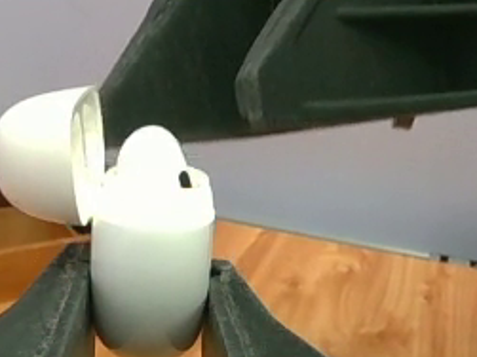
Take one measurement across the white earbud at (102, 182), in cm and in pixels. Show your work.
Physical span ~ 4.6 cm
Edge pixels: (44, 95), (199, 325)
Span in pixels = sqrt((199 - 44)**2 + (325 - 95)**2) = 277 px
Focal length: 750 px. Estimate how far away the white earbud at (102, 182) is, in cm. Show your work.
Depth = focal length * physical span / span in pixels = 750 * 4.6 / 277 = 12.5 cm
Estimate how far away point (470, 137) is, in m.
0.778
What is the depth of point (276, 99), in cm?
14.8
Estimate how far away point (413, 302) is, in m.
0.662
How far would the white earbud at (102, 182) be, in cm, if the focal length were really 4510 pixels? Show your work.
Depth = focal length * physical span / span in pixels = 4510 * 4.6 / 277 = 74.9 cm
